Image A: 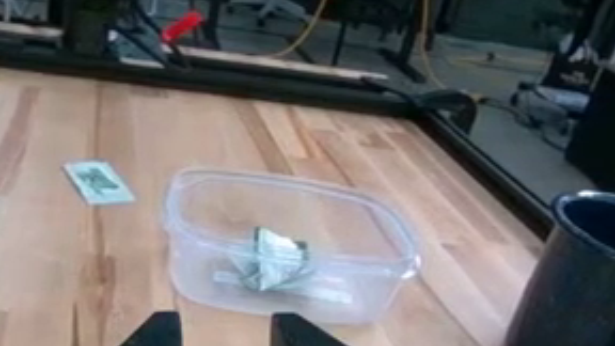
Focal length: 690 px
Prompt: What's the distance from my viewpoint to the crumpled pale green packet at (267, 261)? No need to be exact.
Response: 0.37 metres

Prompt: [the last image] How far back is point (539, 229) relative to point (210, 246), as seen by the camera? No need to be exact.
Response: 0.23 metres

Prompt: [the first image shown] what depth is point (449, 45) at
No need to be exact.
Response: 4.99 metres

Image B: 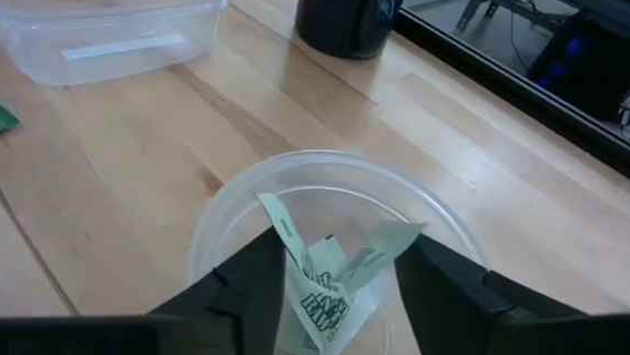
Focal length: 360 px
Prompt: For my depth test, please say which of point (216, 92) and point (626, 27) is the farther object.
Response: Point (626, 27)

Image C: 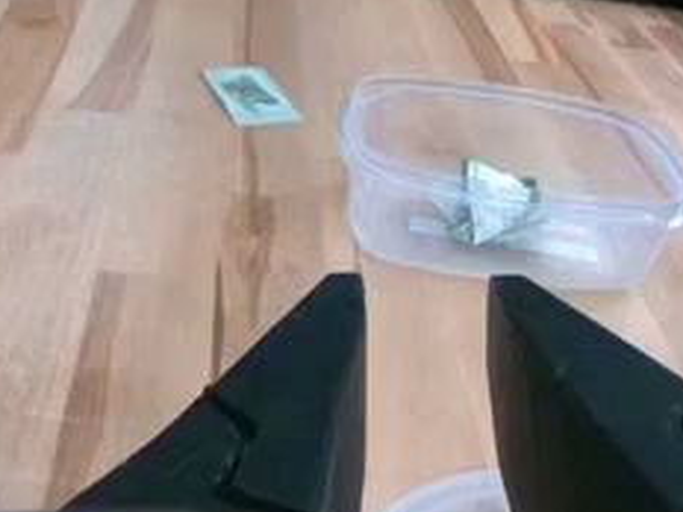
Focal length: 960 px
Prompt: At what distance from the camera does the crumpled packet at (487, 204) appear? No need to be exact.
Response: 0.37 metres

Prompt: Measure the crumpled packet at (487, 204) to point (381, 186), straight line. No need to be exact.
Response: 0.04 metres

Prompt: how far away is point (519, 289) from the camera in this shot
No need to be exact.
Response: 0.10 metres

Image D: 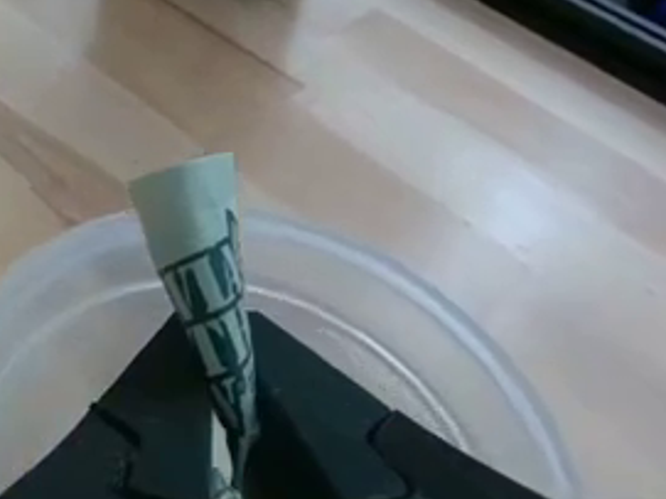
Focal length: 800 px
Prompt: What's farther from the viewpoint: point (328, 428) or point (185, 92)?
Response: Point (185, 92)

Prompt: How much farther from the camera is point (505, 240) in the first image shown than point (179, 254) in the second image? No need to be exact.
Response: 0.41 metres

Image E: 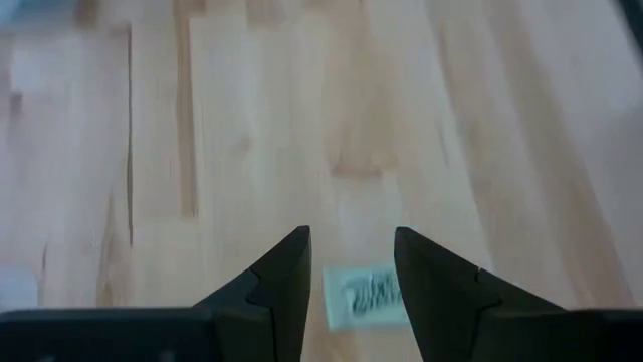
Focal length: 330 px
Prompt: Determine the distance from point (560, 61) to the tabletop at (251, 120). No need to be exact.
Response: 0.23 metres

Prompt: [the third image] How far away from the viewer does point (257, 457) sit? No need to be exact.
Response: 0.07 metres

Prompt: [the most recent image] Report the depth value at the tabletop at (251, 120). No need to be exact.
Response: 0.23 metres

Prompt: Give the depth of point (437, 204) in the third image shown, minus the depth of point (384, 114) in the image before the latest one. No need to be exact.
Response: 0.08 metres

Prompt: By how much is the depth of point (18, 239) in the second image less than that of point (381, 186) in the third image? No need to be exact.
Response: 0.22 metres

